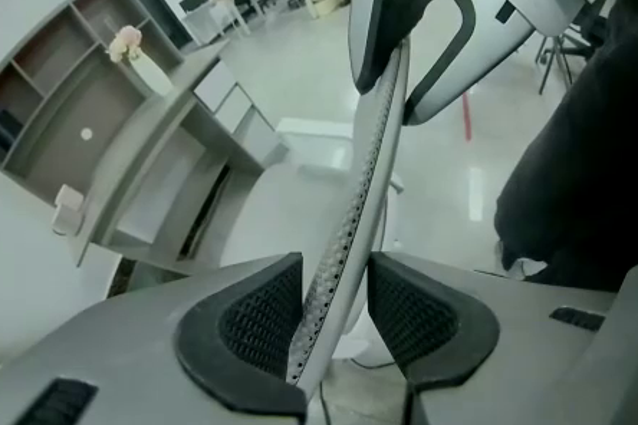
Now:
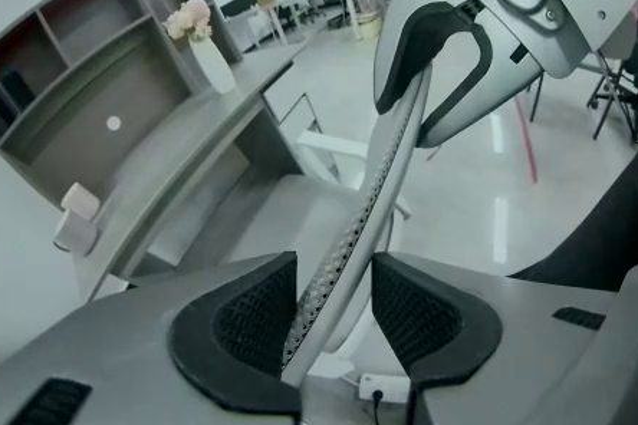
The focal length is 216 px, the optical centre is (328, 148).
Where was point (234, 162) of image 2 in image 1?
[191, 151]
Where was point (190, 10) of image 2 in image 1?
[123, 37]
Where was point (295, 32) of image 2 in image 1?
[256, 17]
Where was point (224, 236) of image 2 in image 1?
[188, 213]
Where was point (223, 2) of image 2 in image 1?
out of view
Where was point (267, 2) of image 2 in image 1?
out of view
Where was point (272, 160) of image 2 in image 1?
[221, 144]
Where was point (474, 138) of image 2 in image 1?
hidden
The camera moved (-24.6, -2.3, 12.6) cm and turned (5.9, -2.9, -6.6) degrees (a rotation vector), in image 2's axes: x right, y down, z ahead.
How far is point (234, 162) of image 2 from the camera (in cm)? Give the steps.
Same point in image 1: (191, 151)
Lens distortion: too large to triangulate
Estimated depth ~ 99.5 cm
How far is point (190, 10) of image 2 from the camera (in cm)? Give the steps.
Same point in image 1: (123, 37)
Lens distortion: too large to triangulate
Estimated depth ~ 44.4 cm
